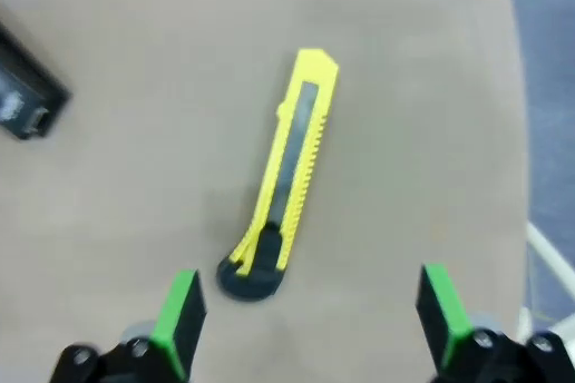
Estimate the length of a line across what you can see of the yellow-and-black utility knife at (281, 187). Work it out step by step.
True size ≈ 14.6 cm
Edge pixels: (240, 299), (330, 57)
Size in the image = sqrt((330 - 240)^2 + (299 - 57)^2) = 258 px
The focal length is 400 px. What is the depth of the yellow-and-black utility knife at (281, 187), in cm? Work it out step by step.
Distance = focal length * true size / size in the image = 400 * 14.6 / 258 = 22.6 cm
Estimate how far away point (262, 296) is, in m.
0.226
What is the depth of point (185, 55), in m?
0.203
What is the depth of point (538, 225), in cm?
128.2
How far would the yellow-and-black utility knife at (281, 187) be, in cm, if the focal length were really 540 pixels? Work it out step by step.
Distance = focal length * true size / size in the image = 540 * 14.6 / 258 = 30.6 cm
